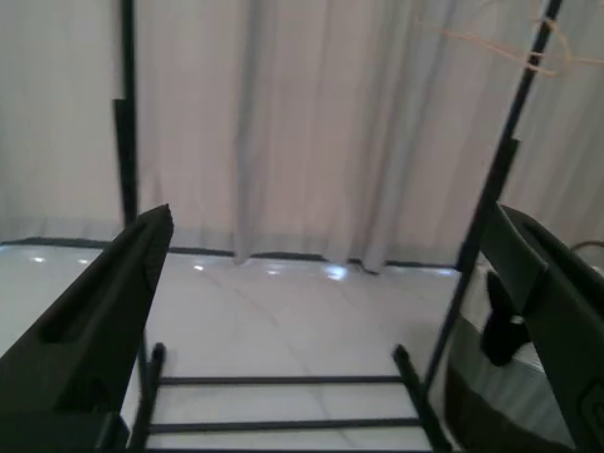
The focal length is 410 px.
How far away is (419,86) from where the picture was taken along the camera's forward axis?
138.9 cm

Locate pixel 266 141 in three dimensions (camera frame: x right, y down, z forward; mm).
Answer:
(-132, -312, 1507)

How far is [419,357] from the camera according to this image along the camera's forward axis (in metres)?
1.282

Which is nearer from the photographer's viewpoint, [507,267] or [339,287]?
[507,267]

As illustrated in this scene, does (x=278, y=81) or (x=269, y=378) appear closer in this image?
(x=269, y=378)

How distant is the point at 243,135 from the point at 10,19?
778 millimetres

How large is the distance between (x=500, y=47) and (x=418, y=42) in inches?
12.06

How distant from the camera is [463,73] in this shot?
55.61 inches

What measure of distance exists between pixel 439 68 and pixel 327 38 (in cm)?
39.6

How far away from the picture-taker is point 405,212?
166.2 cm

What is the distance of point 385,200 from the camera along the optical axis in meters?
1.549

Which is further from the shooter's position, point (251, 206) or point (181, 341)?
point (251, 206)

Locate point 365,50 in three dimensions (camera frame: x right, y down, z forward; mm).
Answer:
(216, -596, 1389)

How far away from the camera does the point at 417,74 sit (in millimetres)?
1378

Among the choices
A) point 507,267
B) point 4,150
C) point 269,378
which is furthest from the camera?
point 4,150

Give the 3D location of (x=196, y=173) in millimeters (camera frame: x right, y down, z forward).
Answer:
(-396, -200, 1533)

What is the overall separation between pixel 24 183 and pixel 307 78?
42.53 inches

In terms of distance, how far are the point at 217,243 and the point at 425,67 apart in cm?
100.1

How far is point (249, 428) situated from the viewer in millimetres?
971

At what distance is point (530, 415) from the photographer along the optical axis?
2.797 ft

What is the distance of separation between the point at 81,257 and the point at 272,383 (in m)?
0.908

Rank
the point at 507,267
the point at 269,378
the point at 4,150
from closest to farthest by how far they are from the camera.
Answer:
the point at 507,267 < the point at 269,378 < the point at 4,150

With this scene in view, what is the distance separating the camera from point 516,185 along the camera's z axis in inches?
64.94
